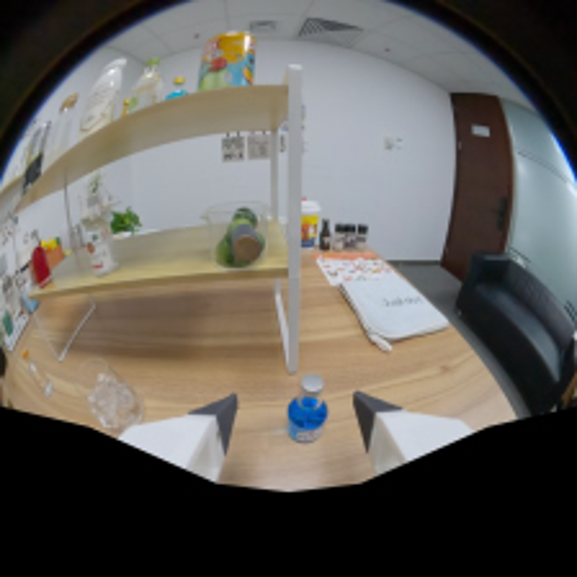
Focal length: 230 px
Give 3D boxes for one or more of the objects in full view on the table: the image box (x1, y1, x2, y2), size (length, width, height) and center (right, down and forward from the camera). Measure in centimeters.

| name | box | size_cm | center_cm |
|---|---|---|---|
| blue liquid bottle | [288, 374, 327, 443] | [3.4, 2.6, 10.0] | [1.8, 12.4, 18.7] |

